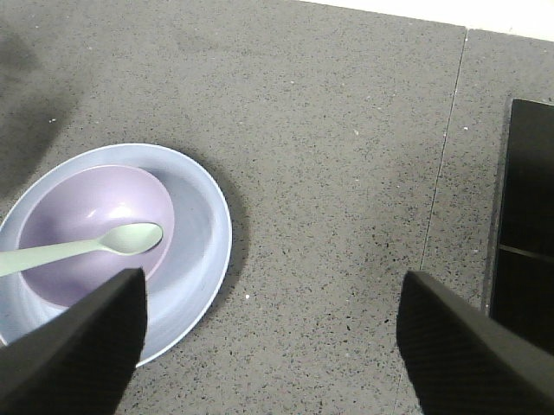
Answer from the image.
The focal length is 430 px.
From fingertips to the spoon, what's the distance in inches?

12.4

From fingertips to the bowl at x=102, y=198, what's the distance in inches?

14.0

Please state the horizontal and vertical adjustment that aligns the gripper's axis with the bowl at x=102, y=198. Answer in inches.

left 6.7 / down 3.4

